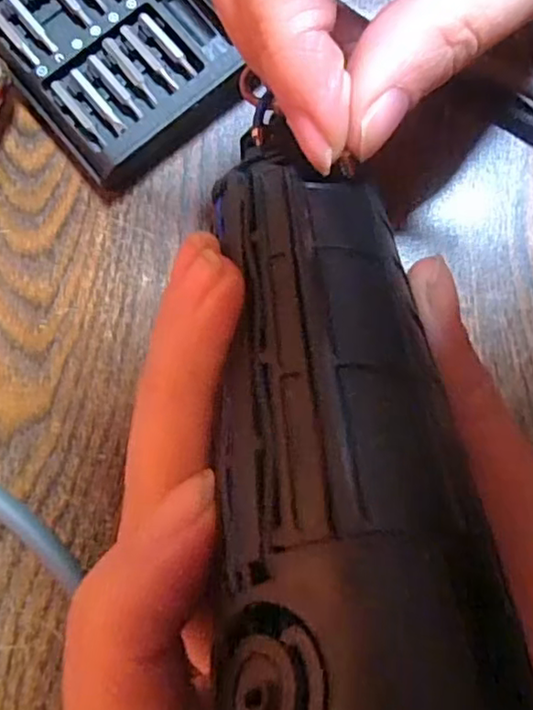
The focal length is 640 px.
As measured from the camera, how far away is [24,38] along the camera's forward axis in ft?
0.610

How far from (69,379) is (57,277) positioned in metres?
0.032

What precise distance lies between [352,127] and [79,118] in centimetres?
11.6

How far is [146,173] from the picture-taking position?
0.198 metres

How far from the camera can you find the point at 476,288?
195mm

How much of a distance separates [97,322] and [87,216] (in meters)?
0.034

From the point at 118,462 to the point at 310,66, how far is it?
13.4 centimetres

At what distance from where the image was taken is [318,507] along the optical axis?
75mm

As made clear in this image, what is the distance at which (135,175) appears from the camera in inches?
7.78

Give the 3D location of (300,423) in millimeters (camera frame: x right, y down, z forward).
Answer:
(4, 8, 82)

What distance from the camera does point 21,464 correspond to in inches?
7.62

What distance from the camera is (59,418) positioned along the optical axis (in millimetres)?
194

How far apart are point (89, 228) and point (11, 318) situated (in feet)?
0.119

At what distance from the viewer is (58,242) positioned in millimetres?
197

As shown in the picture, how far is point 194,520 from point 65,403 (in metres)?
0.122

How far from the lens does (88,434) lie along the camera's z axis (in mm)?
194

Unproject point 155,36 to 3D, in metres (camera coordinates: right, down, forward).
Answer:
(-0.035, -0.100, 0.185)

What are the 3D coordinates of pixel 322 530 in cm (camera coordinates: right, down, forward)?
(0.6, 1.8, 7.2)
